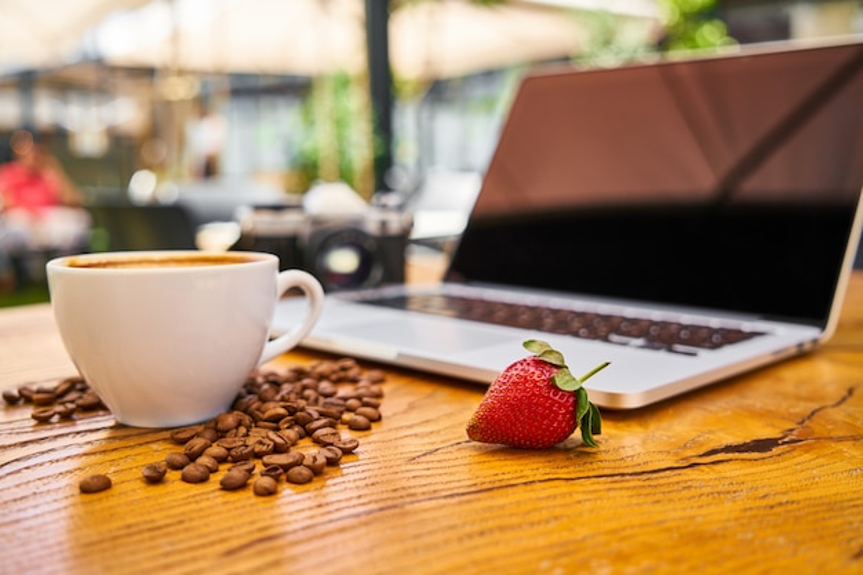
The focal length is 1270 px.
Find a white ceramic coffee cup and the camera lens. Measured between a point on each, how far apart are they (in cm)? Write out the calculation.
White ceramic coffee cup: pixel (174, 328), depth ≈ 56.5 cm
Camera lens: pixel (348, 261), depth ≈ 90.6 cm
Difference in the image plane ≈ 6.6 cm
Depth difference = 90.6 − 56.5 = 34.1 cm
Distance = √(difference in the image plane² + depth difference²) = √(6.6² + 34.1²) = 34.7 cm
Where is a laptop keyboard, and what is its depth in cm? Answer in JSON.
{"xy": [574, 321], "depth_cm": 73.5}
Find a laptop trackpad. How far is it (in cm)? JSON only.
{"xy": [425, 335], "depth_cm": 70.3}
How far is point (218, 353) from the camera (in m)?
0.578
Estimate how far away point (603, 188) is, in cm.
86.9
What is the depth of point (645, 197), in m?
0.848
